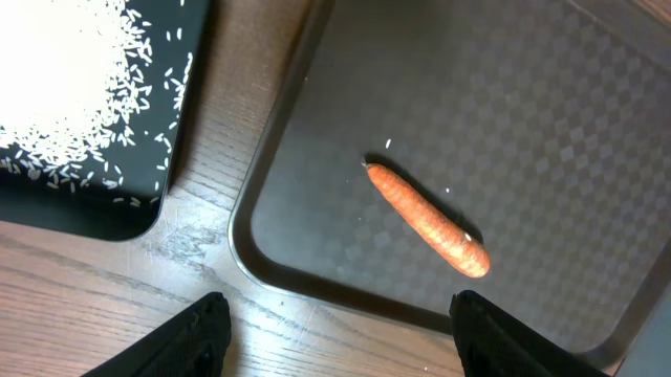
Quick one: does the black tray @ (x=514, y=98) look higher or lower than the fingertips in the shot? higher
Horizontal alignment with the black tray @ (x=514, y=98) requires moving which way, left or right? right
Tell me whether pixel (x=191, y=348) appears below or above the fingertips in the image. below
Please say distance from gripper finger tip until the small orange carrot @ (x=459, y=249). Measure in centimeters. 18.8 cm
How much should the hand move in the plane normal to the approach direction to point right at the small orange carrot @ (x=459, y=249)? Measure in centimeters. 9.2 cm right; 8.3 cm down
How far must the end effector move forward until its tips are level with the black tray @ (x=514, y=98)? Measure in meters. 0.199 m
